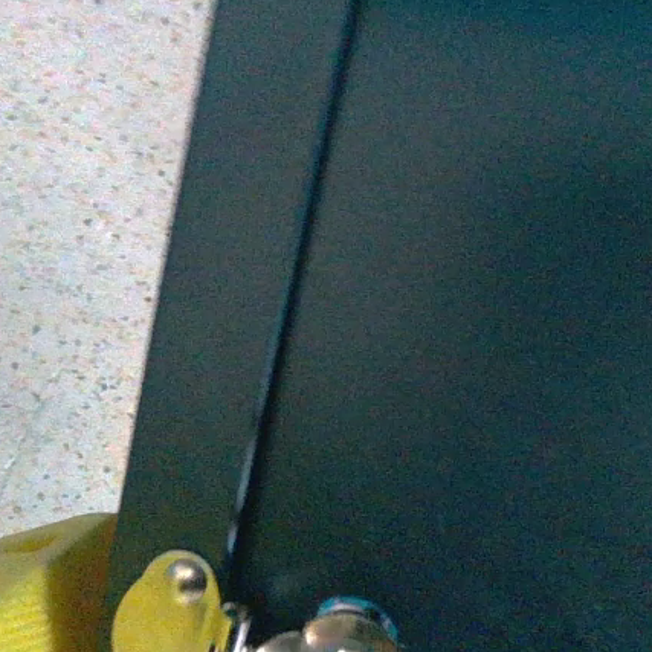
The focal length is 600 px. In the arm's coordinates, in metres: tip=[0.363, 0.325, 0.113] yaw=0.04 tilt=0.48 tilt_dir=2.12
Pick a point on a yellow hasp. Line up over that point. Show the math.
Yellow hasp: at (167, 603)
Going straight down, the gripper lands at: (421, 544)
Gap right in the image ≈ -0.021 m
Gap up in the image ≈ 0.005 m (measured parallel to the ground, though from here the point appears below the landing spot)
Image right, in the arm's axes = (cos(yaw), sin(yaw)) = (cos(0.04), sin(0.04)) = (0.999, 0.040)
Image up, in the arm's axes = (-sin(yaw), cos(yaw)) = (-0.040, 0.999)
Move = gap right · image right + gap up · image up = -0.021 · (0.999, 0.040) + 0.005 · (-0.040, 0.999) = (-0.021, 0.004) m
New position = tip + move = (0.363, 0.325) + (-0.021, 0.004) = (0.342, 0.329) m
Length of the move = √((-0.021)² + 0.004²) = 0.021 m
Already lined up (within 0.02 m)? 0.021 ≥ 0.02, so no
